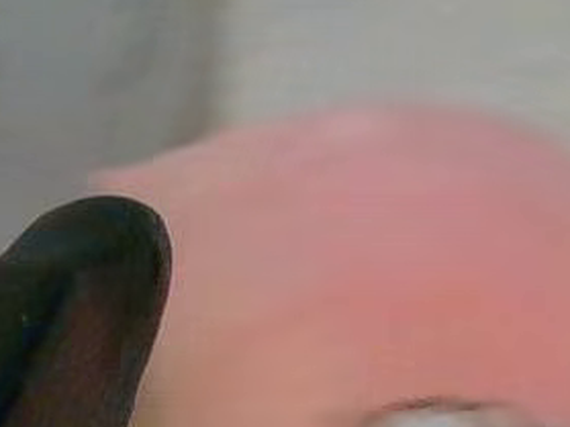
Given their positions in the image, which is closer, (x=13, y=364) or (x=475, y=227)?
(x=13, y=364)

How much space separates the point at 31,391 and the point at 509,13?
2.727 ft

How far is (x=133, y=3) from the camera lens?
645 millimetres

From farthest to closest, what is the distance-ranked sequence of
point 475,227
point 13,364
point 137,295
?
point 475,227 > point 137,295 > point 13,364

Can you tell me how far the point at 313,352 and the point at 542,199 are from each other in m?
0.117

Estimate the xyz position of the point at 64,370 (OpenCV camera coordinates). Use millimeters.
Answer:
(-19, 13, 75)

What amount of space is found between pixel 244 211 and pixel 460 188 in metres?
0.086

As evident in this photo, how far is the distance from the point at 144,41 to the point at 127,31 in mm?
29

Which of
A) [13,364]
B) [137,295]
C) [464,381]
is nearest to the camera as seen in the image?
[13,364]

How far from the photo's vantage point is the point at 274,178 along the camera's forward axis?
13.78 inches

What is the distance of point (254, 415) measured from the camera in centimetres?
24.3

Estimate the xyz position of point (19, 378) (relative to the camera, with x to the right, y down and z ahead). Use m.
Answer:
(-0.021, 0.013, 0.068)

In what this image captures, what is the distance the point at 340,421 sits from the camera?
23.4cm

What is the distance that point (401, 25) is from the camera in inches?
33.71

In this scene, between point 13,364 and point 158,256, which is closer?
point 13,364

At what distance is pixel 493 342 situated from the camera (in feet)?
0.816

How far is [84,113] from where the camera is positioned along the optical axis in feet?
1.578

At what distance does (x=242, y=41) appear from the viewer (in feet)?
2.956

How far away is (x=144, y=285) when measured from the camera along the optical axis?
9.7 cm

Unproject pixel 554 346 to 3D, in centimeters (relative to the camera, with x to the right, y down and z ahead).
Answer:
(8.0, 4.0, 24.5)

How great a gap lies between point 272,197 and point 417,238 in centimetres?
6.9
